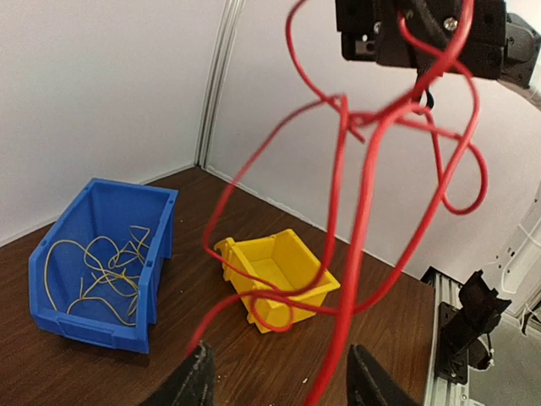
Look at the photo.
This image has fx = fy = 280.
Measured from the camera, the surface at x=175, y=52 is 563 mm away.
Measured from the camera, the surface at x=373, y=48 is 149 mm away.
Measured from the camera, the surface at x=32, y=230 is 397 mm away.
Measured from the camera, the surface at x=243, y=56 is 666 mm away.
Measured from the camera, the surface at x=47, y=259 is 260 mm away.
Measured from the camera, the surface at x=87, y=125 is 456 mm away.
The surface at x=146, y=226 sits 444 mm from the camera.
